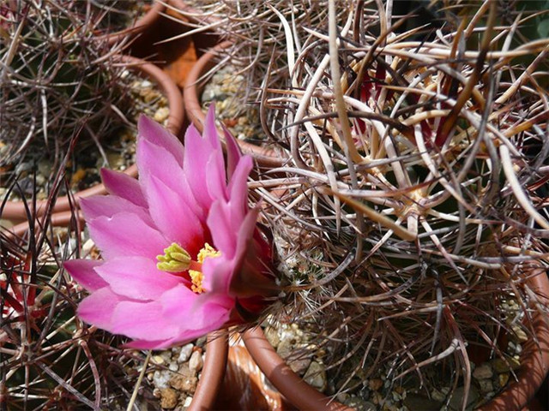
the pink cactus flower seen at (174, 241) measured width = 5.0 centimeters
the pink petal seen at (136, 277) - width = 0.8 centimeters
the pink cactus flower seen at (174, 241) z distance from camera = 17.8 centimeters
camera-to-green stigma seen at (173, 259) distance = 17.2 centimeters
